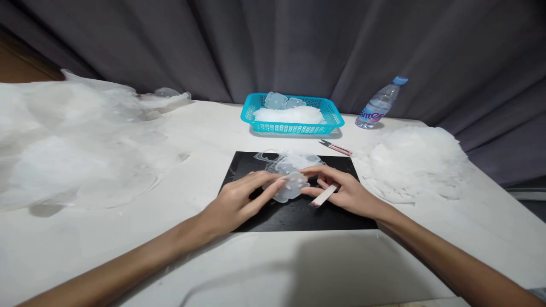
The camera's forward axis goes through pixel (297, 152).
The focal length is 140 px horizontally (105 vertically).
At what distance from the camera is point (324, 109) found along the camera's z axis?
487 mm

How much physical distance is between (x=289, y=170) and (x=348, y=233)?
18.0 centimetres

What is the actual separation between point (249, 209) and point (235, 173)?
0.439 ft

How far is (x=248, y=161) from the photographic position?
318 millimetres

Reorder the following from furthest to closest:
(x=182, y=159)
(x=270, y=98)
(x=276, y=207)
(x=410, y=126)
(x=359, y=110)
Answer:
1. (x=359, y=110)
2. (x=270, y=98)
3. (x=410, y=126)
4. (x=182, y=159)
5. (x=276, y=207)

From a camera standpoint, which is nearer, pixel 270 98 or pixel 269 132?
pixel 269 132

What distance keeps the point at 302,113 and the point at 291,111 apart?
3.8 centimetres

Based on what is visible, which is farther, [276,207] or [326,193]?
[276,207]

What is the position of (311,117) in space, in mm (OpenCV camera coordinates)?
(42, -144, 419)

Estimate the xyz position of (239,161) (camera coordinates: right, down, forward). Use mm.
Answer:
(-135, 27, 313)

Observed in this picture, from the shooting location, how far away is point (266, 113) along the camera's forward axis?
43.4cm

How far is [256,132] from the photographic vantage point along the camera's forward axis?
39.2 centimetres

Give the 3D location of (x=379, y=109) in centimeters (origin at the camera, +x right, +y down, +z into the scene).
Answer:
(25.3, -17.9, 42.6)

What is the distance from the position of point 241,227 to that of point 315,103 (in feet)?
1.660

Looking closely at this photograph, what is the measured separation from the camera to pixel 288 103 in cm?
47.6

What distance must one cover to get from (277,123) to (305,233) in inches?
12.34

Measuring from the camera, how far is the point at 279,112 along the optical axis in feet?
1.406

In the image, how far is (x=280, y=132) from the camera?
0.394 m

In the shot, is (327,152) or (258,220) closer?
(258,220)

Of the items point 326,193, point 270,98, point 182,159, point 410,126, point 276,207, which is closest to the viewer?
point 326,193

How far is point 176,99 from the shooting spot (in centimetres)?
41.6

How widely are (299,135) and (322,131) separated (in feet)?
0.233

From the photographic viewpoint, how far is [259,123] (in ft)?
1.161
